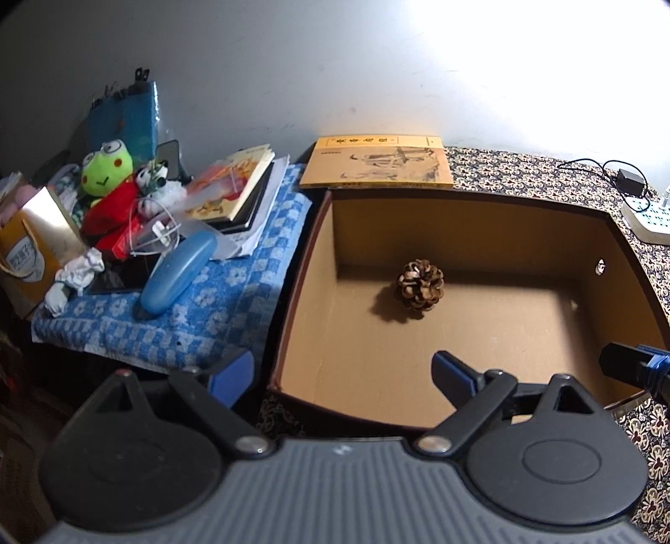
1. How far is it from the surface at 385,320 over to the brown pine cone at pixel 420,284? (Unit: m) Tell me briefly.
Best guess: 0.052 m.
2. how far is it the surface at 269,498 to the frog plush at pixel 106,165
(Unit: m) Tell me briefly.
Around 0.687 m, point to point.
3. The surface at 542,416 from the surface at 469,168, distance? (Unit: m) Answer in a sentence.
My estimate is 0.532 m.
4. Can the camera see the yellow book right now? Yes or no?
Yes
